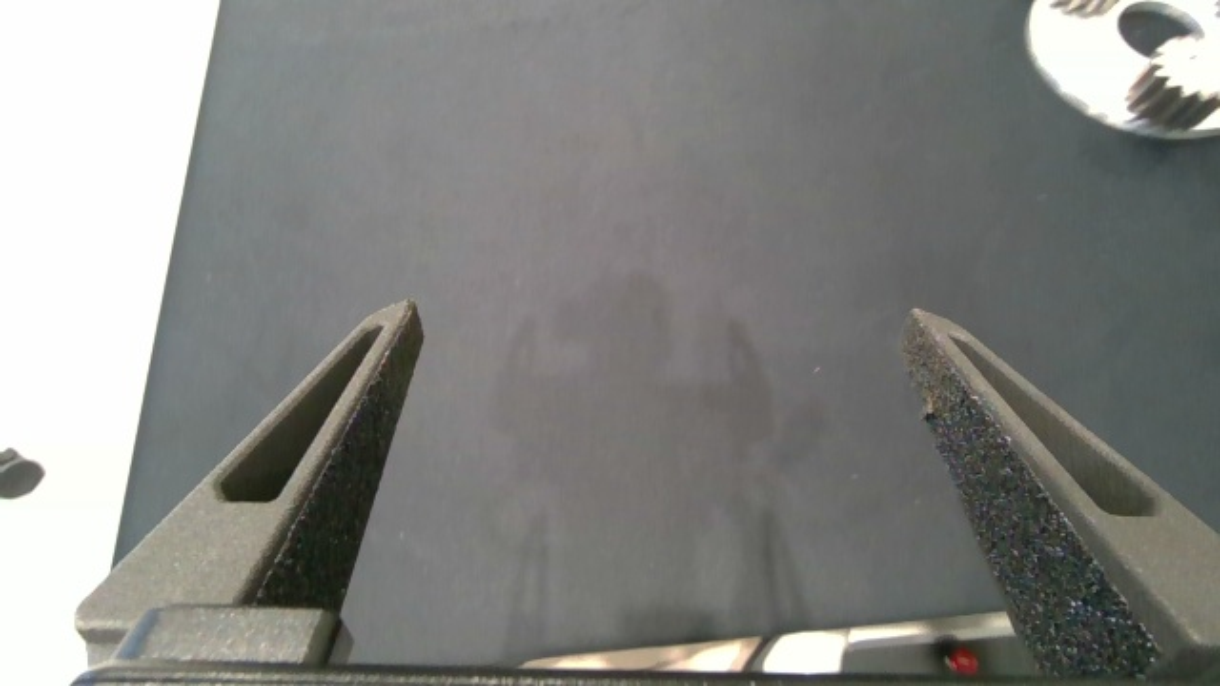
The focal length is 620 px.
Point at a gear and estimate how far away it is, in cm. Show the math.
Position in the image: (1175, 92)
Edge pixels: (1173, 40), (1173, 128)
Size in the image = 128 - 40 = 88 px
Actual size ≈ 4.5 cm
Distance from the camera = focal length · actual size / size in the image = 620 · 4.5 / 88 = 31.7 cm
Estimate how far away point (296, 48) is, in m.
0.406
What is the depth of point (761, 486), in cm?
28.9
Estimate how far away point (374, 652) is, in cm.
27.4
